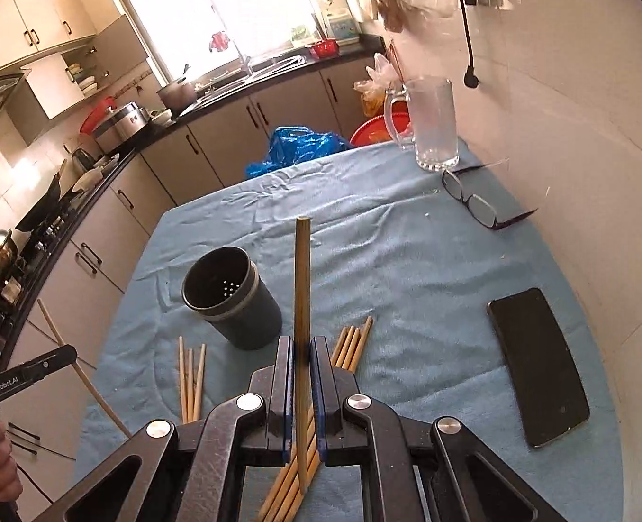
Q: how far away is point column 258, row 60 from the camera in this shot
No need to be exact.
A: 150 cm
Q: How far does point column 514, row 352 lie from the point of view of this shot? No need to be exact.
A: 23 cm
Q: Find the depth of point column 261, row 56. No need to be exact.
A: 155 cm
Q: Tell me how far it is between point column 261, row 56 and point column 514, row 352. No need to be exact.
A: 203 cm
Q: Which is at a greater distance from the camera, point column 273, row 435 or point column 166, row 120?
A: point column 166, row 120
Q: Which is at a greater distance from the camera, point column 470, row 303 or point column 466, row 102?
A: point column 466, row 102
